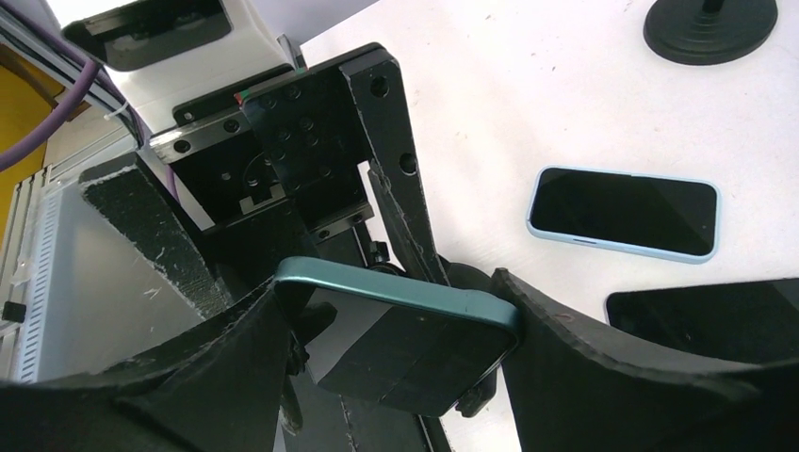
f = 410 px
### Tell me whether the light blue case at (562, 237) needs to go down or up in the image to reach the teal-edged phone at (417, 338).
Down.

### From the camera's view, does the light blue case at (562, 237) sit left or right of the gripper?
Right.

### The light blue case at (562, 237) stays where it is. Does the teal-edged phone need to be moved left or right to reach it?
Right.

